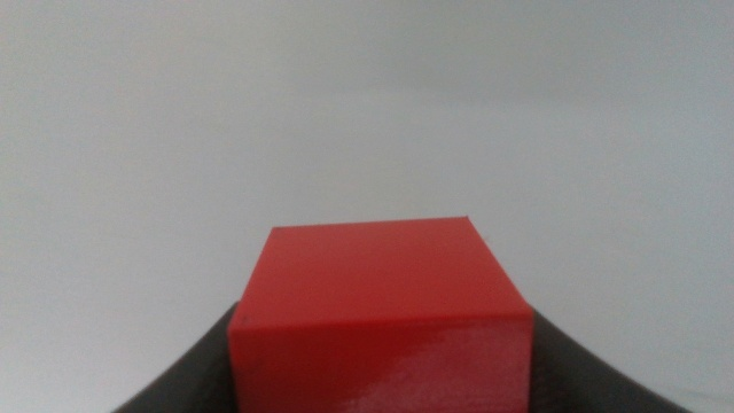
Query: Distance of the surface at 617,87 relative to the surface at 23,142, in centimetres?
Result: Just about 23.7 centimetres.
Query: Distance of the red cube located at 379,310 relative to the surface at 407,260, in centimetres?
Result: Just about 2.7 centimetres.
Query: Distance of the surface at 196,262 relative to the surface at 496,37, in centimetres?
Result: Just about 15.3 centimetres.
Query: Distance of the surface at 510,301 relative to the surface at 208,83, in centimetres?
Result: Just about 15.1 centimetres.
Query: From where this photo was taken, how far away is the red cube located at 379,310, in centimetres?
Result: Somewhere near 9.0 centimetres.
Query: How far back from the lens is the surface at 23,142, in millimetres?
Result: I'd estimate 204 millimetres.
